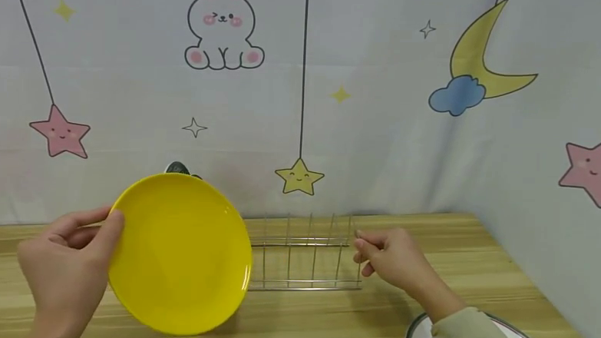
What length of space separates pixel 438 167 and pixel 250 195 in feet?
1.191

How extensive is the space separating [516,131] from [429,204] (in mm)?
214

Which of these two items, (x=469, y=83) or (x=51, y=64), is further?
(x=469, y=83)

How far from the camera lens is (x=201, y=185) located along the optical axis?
0.436 m

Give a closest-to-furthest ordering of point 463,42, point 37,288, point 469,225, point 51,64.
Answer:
point 37,288 < point 51,64 < point 463,42 < point 469,225

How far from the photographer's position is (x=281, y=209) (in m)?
0.741

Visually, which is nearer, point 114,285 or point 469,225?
point 114,285

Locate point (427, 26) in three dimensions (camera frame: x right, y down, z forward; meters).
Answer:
(0.186, -0.233, 0.584)

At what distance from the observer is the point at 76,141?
59.0 centimetres

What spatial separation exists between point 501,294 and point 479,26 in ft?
1.487

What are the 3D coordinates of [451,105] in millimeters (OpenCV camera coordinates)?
(252, -117, 660)

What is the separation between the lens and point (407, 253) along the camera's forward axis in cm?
47.3

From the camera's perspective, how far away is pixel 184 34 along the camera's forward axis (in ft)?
1.771

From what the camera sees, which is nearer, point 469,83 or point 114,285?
point 114,285

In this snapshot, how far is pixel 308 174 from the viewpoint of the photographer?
694mm

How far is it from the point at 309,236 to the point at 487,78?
412mm

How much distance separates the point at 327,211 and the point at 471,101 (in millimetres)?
332

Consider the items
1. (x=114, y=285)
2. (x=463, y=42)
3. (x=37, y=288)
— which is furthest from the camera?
(x=463, y=42)

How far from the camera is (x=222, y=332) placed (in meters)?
0.494

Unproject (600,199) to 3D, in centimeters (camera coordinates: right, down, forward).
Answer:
(39.0, 4.5, 52.1)

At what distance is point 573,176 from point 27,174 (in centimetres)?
84.6

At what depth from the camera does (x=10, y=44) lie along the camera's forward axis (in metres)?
0.528

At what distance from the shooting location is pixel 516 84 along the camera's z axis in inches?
25.73
